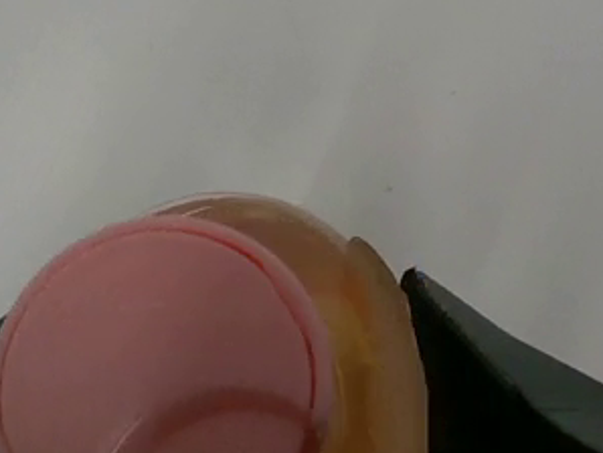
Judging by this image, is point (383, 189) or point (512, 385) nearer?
point (512, 385)

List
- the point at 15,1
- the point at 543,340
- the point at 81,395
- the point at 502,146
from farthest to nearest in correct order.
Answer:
the point at 15,1, the point at 502,146, the point at 543,340, the point at 81,395

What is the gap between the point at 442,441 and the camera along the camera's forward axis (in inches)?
4.95

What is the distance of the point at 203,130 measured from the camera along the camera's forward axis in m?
0.298

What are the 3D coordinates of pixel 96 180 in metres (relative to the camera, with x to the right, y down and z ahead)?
(-0.077, -0.017, 0.294)

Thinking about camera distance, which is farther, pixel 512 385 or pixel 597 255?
pixel 597 255

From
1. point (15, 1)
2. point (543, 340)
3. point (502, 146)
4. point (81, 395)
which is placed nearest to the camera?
point (81, 395)

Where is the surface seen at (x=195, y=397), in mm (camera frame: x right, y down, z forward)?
(-12, 19, 87)

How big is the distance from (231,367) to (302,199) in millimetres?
201

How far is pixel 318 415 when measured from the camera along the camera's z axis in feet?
0.286

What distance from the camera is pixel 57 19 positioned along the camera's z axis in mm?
317

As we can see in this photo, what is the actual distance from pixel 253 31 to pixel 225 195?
6.9 cm

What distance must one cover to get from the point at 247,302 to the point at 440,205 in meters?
0.201

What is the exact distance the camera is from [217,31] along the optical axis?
31.1 cm

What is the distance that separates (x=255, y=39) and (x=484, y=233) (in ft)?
0.377

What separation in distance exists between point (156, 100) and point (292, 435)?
0.771 ft

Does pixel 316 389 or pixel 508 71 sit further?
pixel 508 71

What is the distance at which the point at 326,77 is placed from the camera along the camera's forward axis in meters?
0.301

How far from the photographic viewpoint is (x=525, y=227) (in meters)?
0.280

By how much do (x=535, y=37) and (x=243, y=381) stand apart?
0.823ft

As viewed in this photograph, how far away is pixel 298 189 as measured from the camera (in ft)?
0.946

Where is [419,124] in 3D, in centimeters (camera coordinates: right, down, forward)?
(4.3, -3.8, 29.4)

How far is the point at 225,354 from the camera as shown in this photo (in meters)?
0.088
